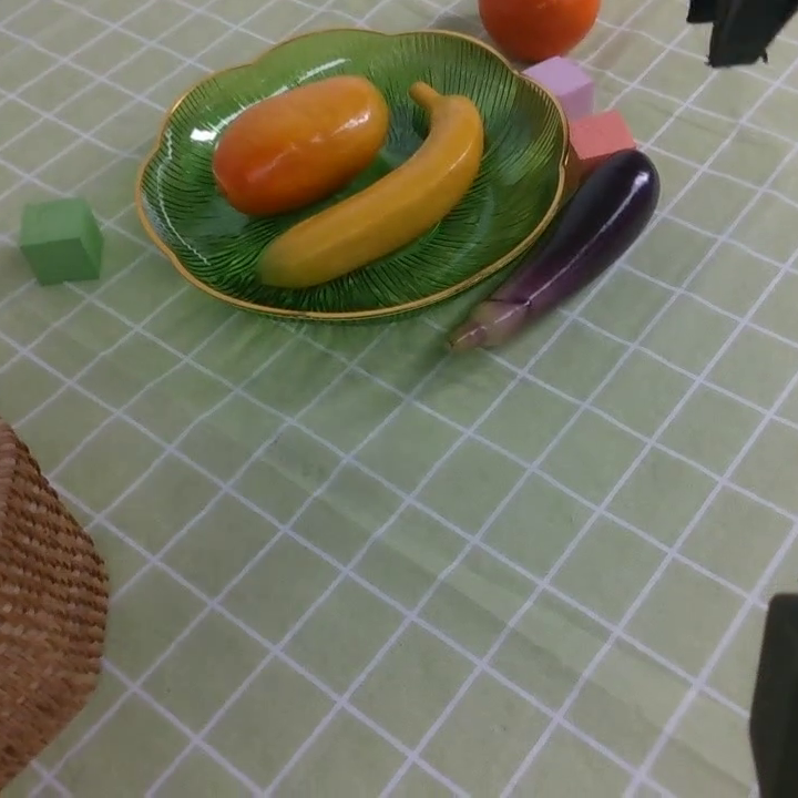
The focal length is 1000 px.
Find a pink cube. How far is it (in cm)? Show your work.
Position in the image: (553, 73)
Endpoints: (543, 61), (591, 111)
Apparent span = √((591 − 543)² + (111 − 61)²) = 69 px
True span ≈ 4.3 cm
Distance = focal length × true span ÷ apparent span = 1000 × 4.3 ÷ 69 = 62.3 cm
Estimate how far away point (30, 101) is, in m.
0.724
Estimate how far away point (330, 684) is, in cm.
43.5
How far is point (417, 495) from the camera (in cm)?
49.5
